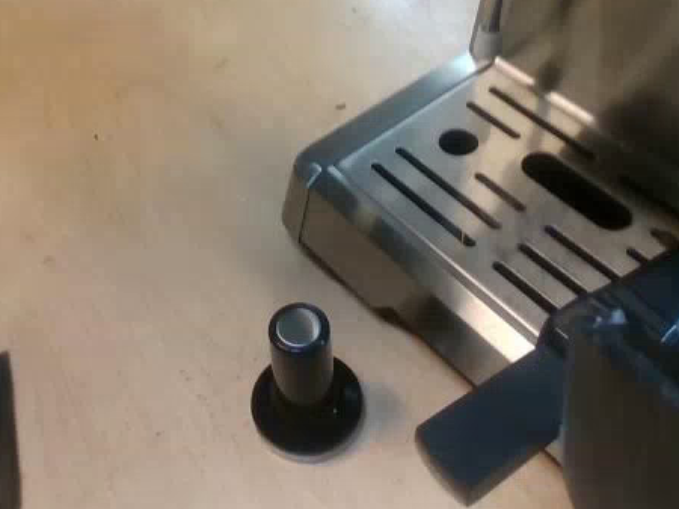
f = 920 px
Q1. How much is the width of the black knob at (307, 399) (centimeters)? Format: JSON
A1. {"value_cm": 4.6}

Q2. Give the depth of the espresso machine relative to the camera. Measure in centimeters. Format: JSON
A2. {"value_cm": 43.4}

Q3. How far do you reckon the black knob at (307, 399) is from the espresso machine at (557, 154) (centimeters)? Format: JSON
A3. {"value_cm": 16.5}

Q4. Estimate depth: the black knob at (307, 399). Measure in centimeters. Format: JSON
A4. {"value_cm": 38.9}

